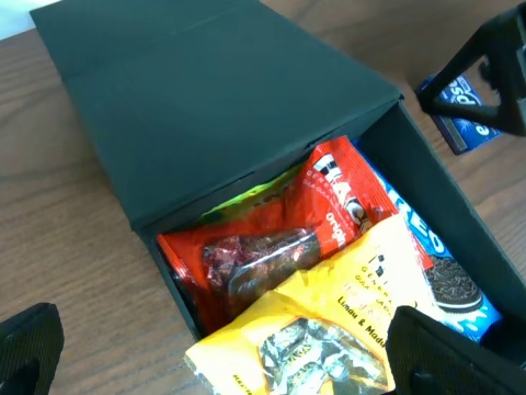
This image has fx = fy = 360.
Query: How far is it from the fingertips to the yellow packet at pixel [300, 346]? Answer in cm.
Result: That's about 11.6 centimeters.
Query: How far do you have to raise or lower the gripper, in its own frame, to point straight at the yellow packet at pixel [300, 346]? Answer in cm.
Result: The gripper should go 8.4 centimeters down.
